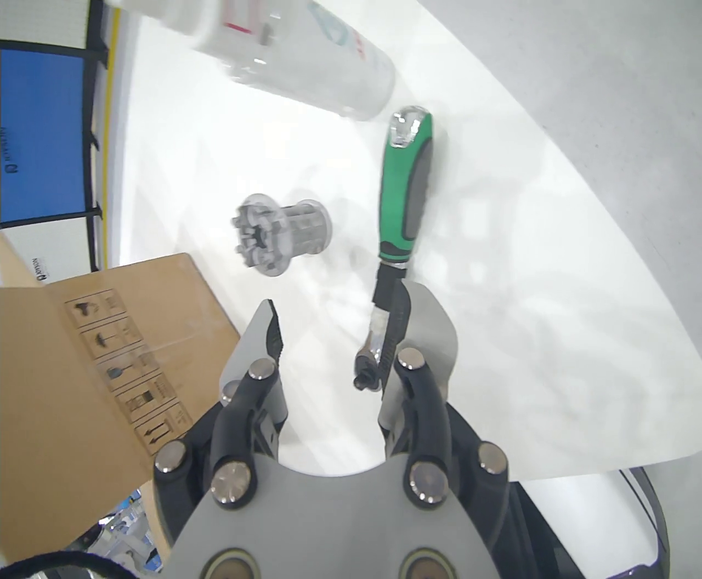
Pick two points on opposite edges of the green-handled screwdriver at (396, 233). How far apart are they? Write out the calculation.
Physical size ~ 18.9 cm
Endpoints: (374, 390), (414, 106)
Apparent size = sqrt((414 - 374)**2 + (390 - 106)**2) = 287 px
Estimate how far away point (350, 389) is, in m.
0.275
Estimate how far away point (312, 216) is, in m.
0.197
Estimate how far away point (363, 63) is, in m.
0.126
